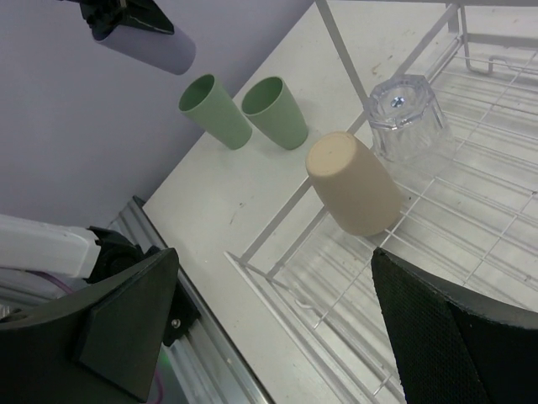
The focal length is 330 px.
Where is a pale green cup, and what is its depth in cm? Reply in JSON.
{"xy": [206, 103], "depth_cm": 54.5}
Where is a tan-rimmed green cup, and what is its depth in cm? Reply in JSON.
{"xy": [277, 113], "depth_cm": 48.7}
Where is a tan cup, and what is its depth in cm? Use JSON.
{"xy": [356, 188], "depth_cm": 30.6}
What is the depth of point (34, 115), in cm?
59.1
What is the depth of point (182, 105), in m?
0.588
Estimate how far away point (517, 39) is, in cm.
37.1
